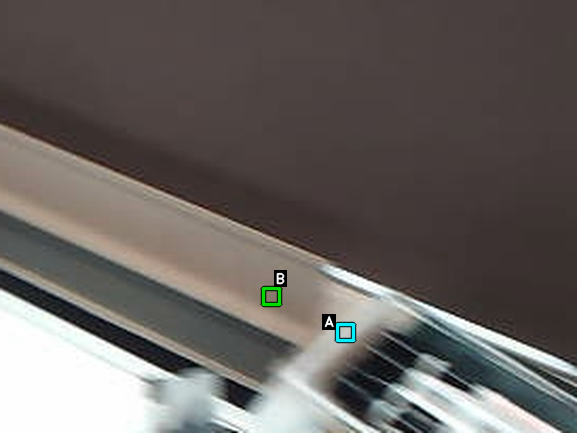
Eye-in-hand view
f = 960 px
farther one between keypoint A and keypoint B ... keypoint B
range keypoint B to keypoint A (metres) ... 0.13
